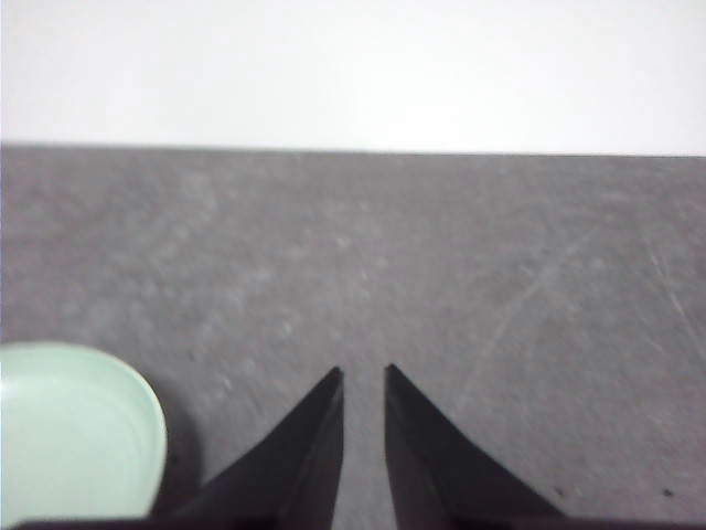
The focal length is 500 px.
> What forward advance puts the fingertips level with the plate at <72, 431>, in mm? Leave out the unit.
123
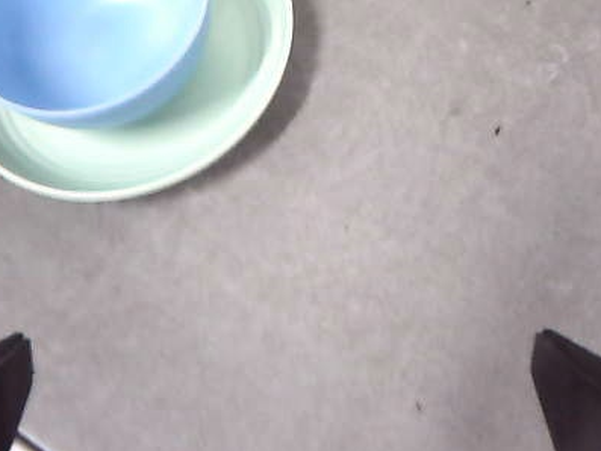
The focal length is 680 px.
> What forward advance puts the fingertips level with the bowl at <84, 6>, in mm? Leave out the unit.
310
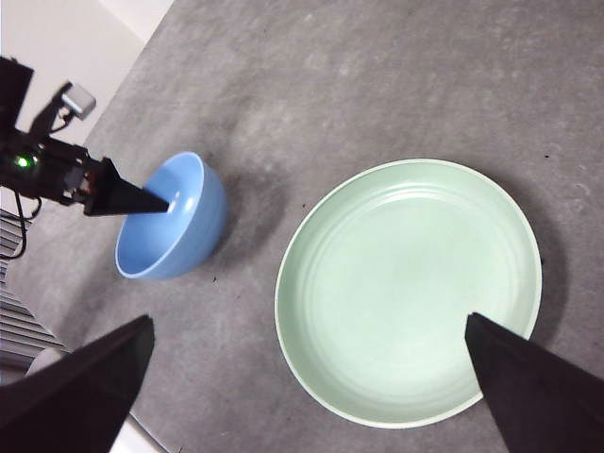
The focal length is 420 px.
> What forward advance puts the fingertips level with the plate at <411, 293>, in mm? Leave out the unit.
175
